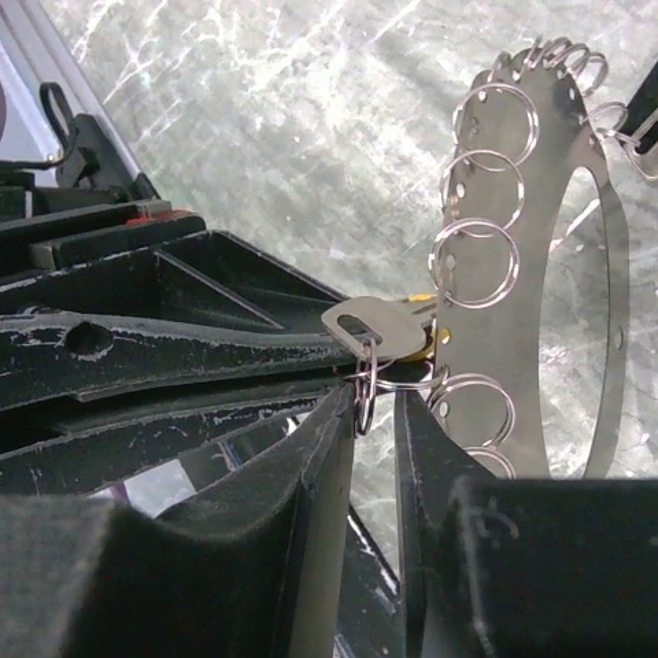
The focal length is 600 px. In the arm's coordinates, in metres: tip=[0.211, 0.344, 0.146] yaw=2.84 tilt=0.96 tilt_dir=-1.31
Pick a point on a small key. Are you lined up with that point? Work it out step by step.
Small key: pixel (365, 325)
Going straight down, the gripper lands at: (575, 345)
Offset right in the image ≈ -0.009 m
Offset up in the image ≈ 0.018 m
Image right, in the arm's axes = (cos(yaw), sin(yaw)) = (cos(2.84), sin(2.84)) = (-0.955, 0.297)
Image up, in the arm's axes = (-sin(yaw), cos(yaw)) = (-0.297, -0.955)
Move = offset right × image right + offset up × image up = -0.009 × (-0.955, 0.297) + 0.018 × (-0.297, -0.955) = (0.003, -0.020) m
New position = tip + move = (0.211, 0.344) + (0.003, -0.020) = (0.214, 0.324) m
Distance to move = √(0.003² + (-0.020)²) = 0.02022 m
Lined up (within 0.02 m)? 0.02022 ≥ 0.02, so no
